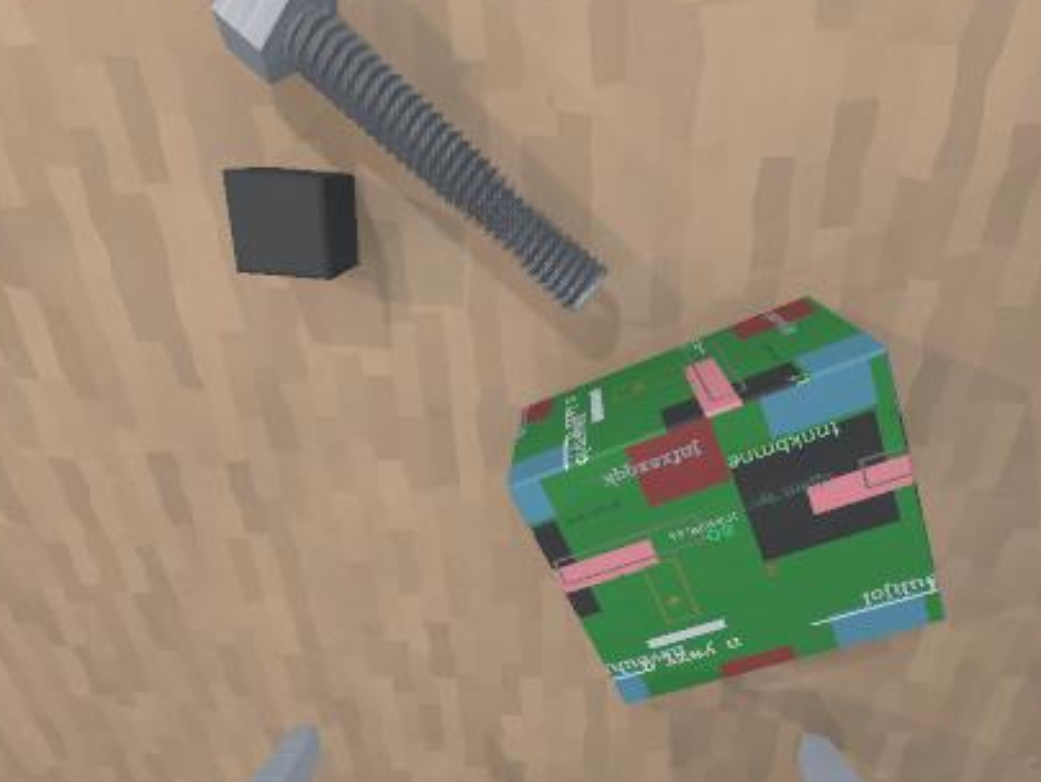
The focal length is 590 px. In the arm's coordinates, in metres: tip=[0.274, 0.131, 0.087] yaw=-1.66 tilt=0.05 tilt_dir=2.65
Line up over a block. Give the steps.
Block: pixel (291, 222)
Where the gripper would land: (562, 527)
Error right in the picture ≈ -0.065 m
Error up in the picture ≈ 0.104 m
Picture right, in the arm's axes = (cos(yaw), sin(yaw)) = (cos(-1.66), sin(-1.66)) = (-0.089, -0.996)
Picture up, in the arm's axes = (-sin(yaw), cos(yaw)) = (0.996, -0.089)
Move = error right · picture right + error up · picture up = -0.065 · (-0.089, -0.996) + 0.104 · (0.996, -0.089) = (0.109, 0.055) m
New position = tip + move = (0.274, 0.131) + (0.109, 0.055) = (0.383, 0.186) m
Distance to move = √(0.109² + 0.055²) = 0.122 m
Lined up before moving (within 0.02 m)? 0.122 ≥ 0.02, so no
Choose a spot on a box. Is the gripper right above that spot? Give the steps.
Box: pixel (731, 502)
Where the gripper would land: (562, 527)
Error right in the picture ≈ 0.040 m
Error up in the picture ≈ 0.043 m
Picture right, in the arm's axes = (cos(yaw), sin(yaw)) = (cos(-1.66), sin(-1.66)) = (-0.089, -0.996)
Picture up, in the arm's axes = (-sin(yaw), cos(yaw)) = (0.996, -0.089)
Move = error right · picture right + error up · picture up = 0.040 · (-0.089, -0.996) + 0.043 · (0.996, -0.089) = (0.039, -0.044) m
New position = tip + move = (0.274, 0.131) + (0.039, -0.044) = (0.313, 0.087) m
Distance to move = √(0.039² + (-0.044)²) = 0.059 m
Lined up (within 0.02 m)? 0.059 ≥ 0.02, so no
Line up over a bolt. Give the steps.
Bolt: pixel (296, 29)
Where the gripper would land: (562, 527)
Error right in the picture ≈ -0.059 m
Error up in the picture ≈ 0.143 m
Picture right, in the arm's axes = (cos(yaw), sin(yaw)) = (cos(-1.66), sin(-1.66)) = (-0.089, -0.996)
Picture up, in the arm's axes = (-sin(yaw), cos(yaw)) = (0.996, -0.089)
Move = error right · picture right + error up · picture up = -0.059 · (-0.089, -0.996) + 0.143 · (0.996, -0.089) = (0.148, 0.046) m
New position = tip + move = (0.274, 0.131) + (0.148, 0.046) = (0.422, 0.177) m
Distance to move = √(0.148² + 0.046²) = 0.155 m
Lined up before moving (within 0.02 m)? 0.155 ≥ 0.02, so no
